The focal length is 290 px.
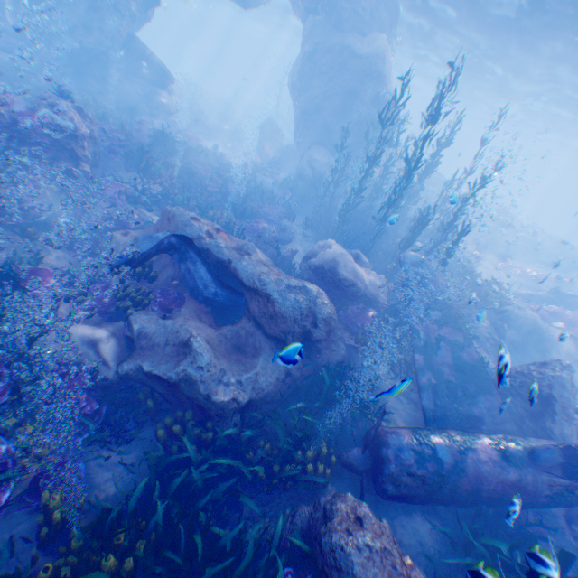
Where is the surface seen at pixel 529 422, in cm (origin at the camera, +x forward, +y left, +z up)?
(779, -649, -359)

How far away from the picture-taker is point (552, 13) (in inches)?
547

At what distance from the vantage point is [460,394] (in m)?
8.03

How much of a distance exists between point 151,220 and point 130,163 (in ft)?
11.0

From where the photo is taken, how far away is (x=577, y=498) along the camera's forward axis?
5.94 meters

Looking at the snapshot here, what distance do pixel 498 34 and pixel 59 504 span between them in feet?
94.0

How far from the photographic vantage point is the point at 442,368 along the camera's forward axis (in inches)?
330

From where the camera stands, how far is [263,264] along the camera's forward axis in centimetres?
820

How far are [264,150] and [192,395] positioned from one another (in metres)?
23.4

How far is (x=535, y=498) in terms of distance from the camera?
228 inches

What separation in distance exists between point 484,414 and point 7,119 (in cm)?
1503

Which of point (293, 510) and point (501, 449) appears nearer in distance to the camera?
point (293, 510)

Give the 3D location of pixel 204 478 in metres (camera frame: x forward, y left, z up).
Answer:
(5.35, 1.56, -3.50)

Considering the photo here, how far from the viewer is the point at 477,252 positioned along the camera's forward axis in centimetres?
2545

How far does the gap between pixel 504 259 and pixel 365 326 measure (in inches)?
880

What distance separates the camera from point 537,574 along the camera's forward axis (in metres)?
3.66

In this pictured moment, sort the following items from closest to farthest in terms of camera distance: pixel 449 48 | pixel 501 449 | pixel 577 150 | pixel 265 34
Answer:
1. pixel 501 449
2. pixel 449 48
3. pixel 577 150
4. pixel 265 34

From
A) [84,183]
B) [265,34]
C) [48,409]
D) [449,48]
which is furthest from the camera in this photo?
[265,34]

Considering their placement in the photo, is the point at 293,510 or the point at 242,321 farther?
the point at 242,321

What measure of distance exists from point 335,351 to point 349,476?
10.6 feet

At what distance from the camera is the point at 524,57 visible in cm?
1972

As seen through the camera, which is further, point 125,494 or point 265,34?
point 265,34

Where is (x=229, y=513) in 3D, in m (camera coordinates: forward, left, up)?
(5.08, 1.04, -3.95)
